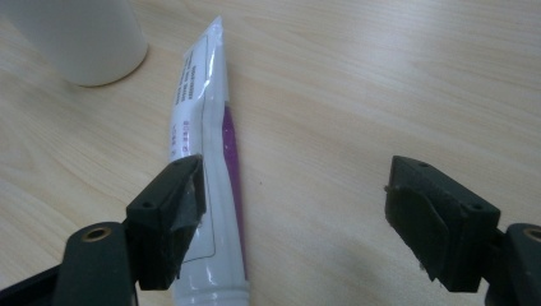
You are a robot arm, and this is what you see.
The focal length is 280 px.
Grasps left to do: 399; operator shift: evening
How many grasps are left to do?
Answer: 399 grasps
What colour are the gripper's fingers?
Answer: The gripper's fingers are black.
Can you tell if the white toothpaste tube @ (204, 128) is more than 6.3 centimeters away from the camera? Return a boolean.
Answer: True
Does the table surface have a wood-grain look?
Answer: Yes, it does.
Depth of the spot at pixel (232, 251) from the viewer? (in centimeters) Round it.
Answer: 11 centimeters.
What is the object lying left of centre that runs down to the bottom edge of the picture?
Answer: It is a squeezable tube that looks like toothpaste.
